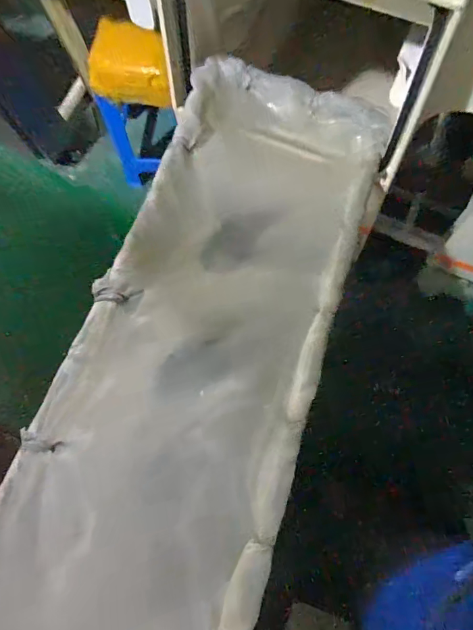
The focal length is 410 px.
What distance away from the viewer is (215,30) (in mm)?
775

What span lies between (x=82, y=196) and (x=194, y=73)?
3.855 feet

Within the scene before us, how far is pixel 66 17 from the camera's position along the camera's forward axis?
131.6 centimetres

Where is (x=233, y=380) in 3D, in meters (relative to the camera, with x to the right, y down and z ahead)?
(-0.003, 0.101, 0.611)

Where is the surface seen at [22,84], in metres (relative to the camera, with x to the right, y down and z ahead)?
(-0.692, -0.749, 1.442)

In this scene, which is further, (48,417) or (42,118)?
(42,118)

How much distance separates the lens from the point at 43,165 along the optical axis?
1650 mm

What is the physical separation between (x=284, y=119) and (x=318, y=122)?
6.1cm

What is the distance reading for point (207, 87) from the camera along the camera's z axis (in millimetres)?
725

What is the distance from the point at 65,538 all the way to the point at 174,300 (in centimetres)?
34.1

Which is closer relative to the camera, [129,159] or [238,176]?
[238,176]

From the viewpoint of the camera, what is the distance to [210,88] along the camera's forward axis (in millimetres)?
727

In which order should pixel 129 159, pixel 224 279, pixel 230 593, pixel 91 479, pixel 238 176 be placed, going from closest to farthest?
pixel 230 593
pixel 91 479
pixel 224 279
pixel 238 176
pixel 129 159

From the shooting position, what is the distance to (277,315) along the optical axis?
2.122ft

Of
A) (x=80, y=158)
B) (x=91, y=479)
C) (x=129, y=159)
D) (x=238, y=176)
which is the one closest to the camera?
(x=91, y=479)

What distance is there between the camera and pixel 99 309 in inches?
23.03

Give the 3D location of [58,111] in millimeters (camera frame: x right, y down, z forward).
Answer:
(-627, -718, 1555)

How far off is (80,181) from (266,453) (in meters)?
1.53

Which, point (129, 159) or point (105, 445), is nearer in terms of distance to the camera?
point (105, 445)

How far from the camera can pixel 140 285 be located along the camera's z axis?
615 mm

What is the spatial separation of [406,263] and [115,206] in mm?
1417

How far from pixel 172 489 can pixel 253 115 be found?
637 millimetres

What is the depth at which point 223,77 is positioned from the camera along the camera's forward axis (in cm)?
73.3
